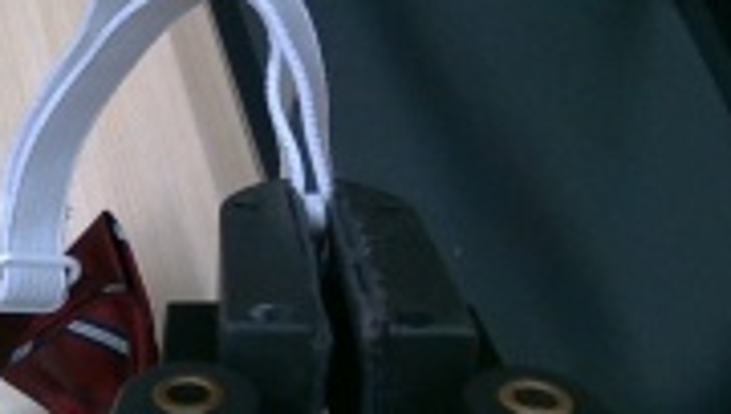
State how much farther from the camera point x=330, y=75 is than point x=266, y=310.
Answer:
195mm behind.
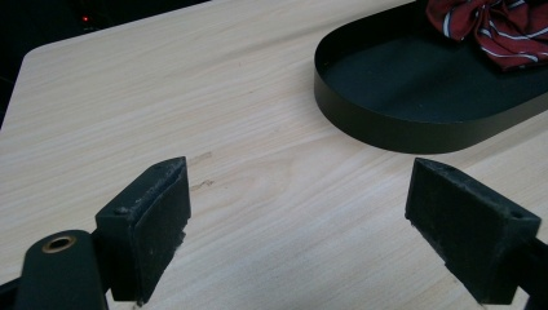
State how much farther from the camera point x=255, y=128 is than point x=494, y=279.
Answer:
166mm behind.
